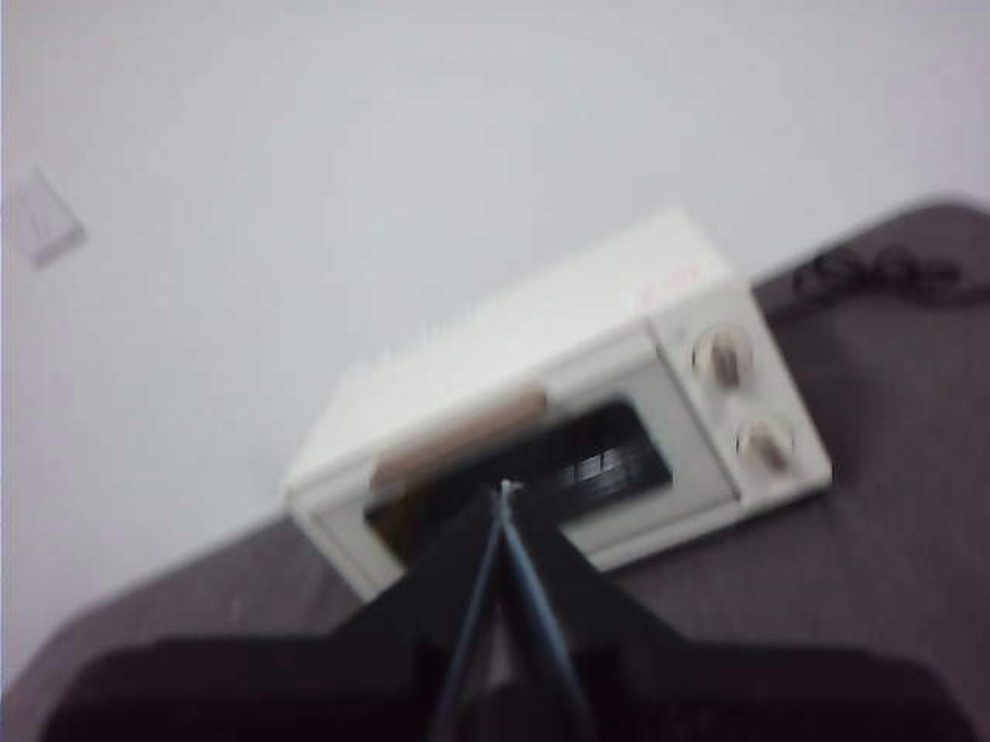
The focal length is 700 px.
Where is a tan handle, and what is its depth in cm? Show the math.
Position in the image: (466, 433)
Endpoints: (371, 477), (546, 396)
Size in the image = sqrt((546 - 371)**2 + (477 - 396)**2) = 193 px
Physical size ~ 13.2 cm
Depth = focal length * physical size / size in the image = 700 * 13.2 / 193 = 47.9 cm
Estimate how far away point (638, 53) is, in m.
0.759
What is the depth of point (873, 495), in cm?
49.7
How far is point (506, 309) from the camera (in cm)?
59.2
